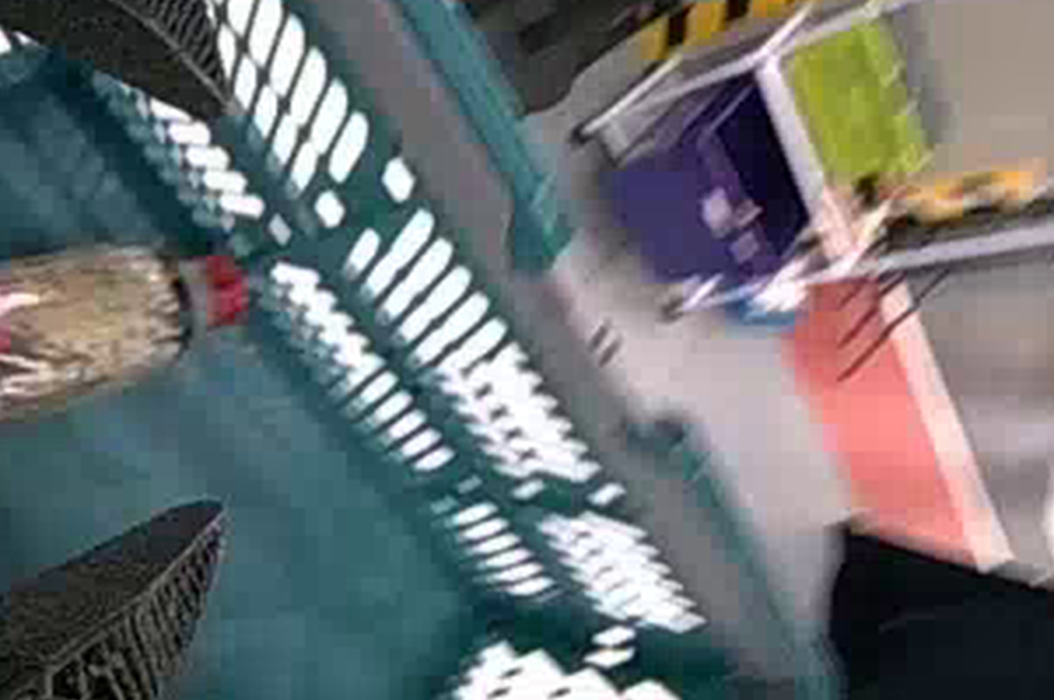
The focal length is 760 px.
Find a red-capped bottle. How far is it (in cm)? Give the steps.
Pixel: (68, 330)
Opposite edges: (55, 252), (88, 392)
Size in pixels = sqrt((88 - 55)^2 + (392 - 252)^2) = 144 px
Physical size ≈ 6.2 cm
Distance from the camera = focal length * physical size / size in pixels = 760 * 6.2 / 144 = 32.7 cm
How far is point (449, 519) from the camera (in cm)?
47.0
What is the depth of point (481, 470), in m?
0.402
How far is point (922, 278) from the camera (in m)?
2.887
